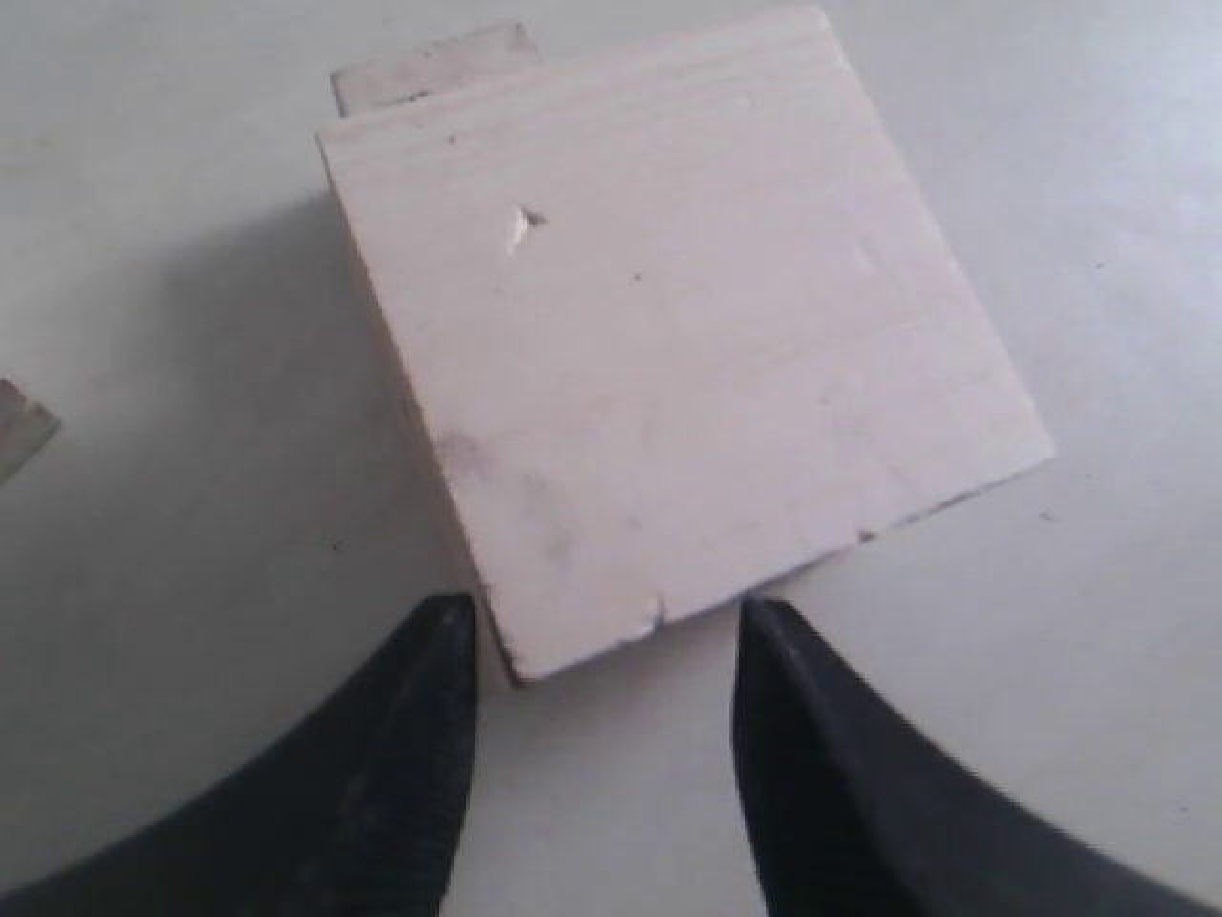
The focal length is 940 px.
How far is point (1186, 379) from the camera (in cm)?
22.9
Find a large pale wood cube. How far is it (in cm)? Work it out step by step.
Position in the image: (697, 352)
Opposite edges: (409, 414), (919, 195)
Span in pixels = √((919 - 409)² + (414 - 195)²) = 555 px
Real span ≈ 8.2 cm
Depth = focal length × real span / span in pixels = 940 × 8.2 / 555 = 13.9 cm
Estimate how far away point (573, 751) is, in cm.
18.4
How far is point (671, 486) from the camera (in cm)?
12.3
